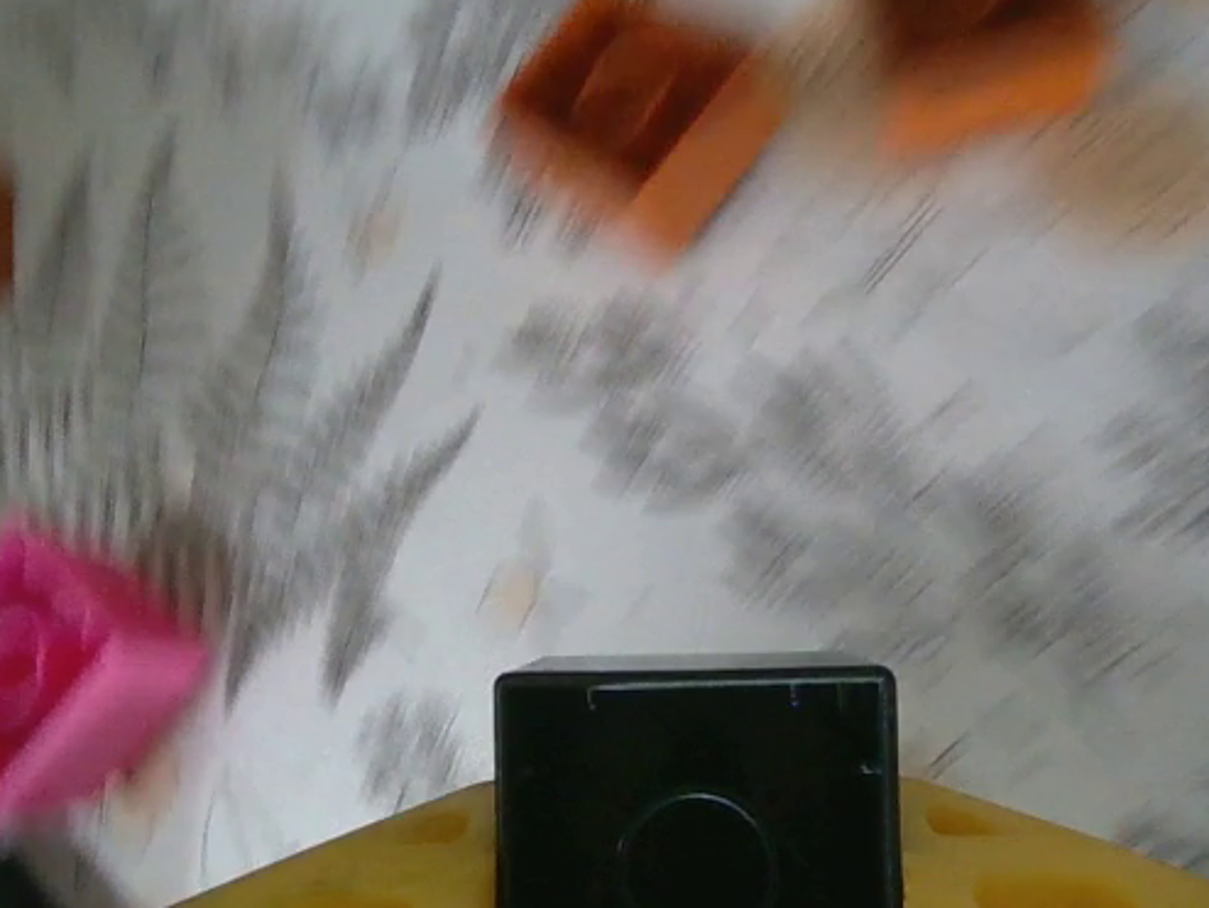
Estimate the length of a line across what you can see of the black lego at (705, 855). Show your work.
Real size: about 3.1 cm
Endpoints: (498, 855), (899, 855)
Apparent size = 899 - 498 = 401 px
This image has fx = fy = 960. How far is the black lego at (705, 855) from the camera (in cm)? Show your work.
Distance = focal length * real size / apparent size = 960 * 3.1 / 401 = 7.4 cm
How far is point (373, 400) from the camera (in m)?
0.164
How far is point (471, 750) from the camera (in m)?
0.143
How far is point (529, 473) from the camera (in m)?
0.153
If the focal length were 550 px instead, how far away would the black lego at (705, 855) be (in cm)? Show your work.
Distance = focal length * real size / apparent size = 550 * 3.1 / 401 = 4.3 cm
